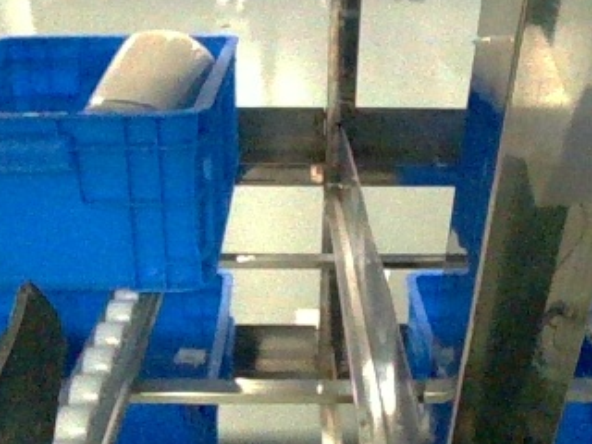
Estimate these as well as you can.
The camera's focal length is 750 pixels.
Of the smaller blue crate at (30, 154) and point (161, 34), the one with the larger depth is point (161, 34).
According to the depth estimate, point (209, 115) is 63.8 cm from the camera.
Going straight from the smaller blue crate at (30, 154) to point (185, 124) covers 12.7 cm.
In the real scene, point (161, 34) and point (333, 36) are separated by 22.0 cm, point to point.
